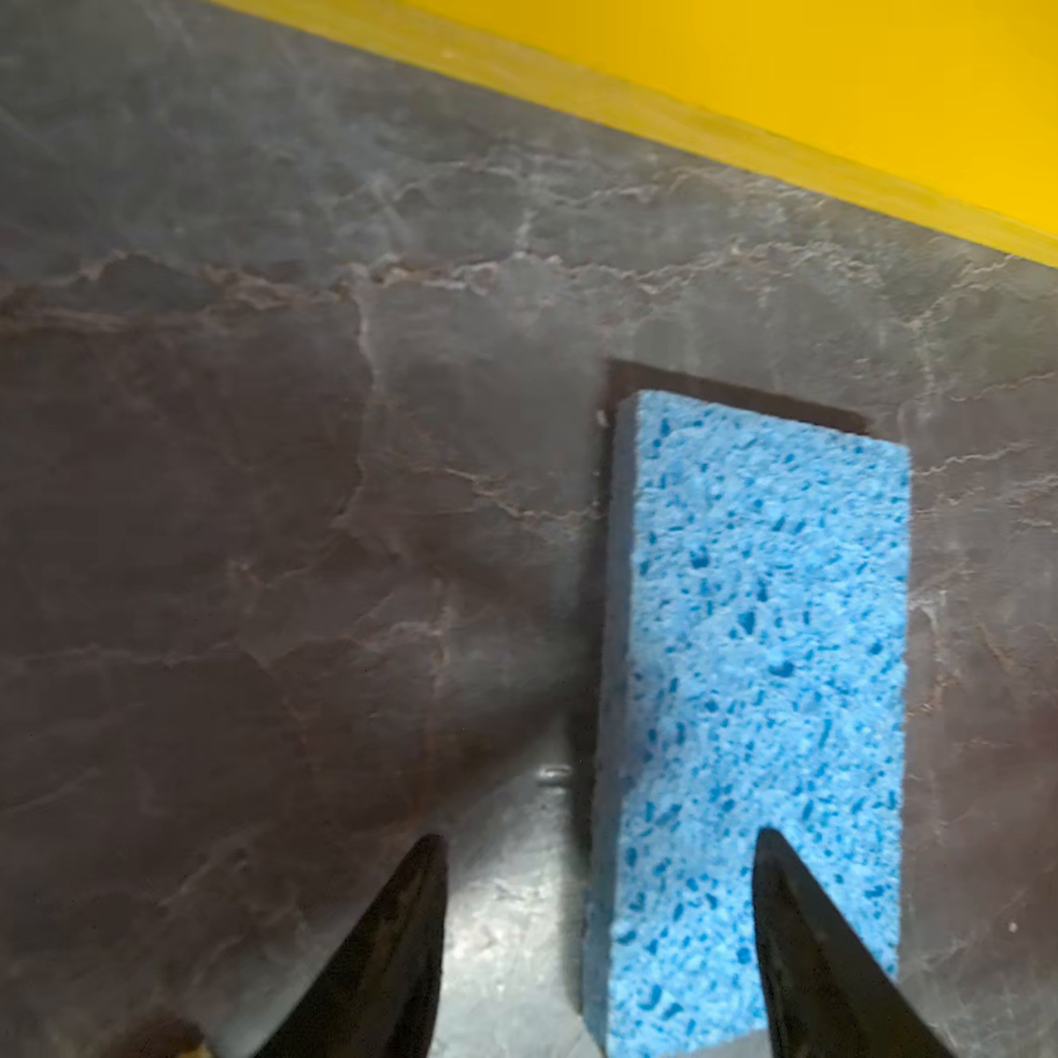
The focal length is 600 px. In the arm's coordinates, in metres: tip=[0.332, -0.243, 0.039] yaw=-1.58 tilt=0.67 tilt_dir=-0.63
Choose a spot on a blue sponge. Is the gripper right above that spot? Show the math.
Blue sponge: pixel (761, 512)
Where the gripper would land: (544, 801)
Gap right in the picture ≈ 0.042 m
Gap up in the picture ≈ 0.055 m
Picture right, in the arm's axes = (cos(yaw), sin(yaw)) = (cos(-1.58), sin(-1.58)) = (-0.009, -1.000)
Picture up, in the arm's axes = (-sin(yaw), cos(yaw)) = (1.000, -0.009)
Move = gap right × picture right + gap up × picture up = 0.042 × (-0.009, -1.000) + 0.055 × (1.000, -0.009) = (0.055, -0.042) m
New position = tip + move = (0.332, -0.243) + (0.055, -0.042) = (0.387, -0.285) m
Length of the move = √(0.055² + (-0.042)²) = 0.069 m
Lined up (within 0.02 m)? 0.069 ≥ 0.02, so no
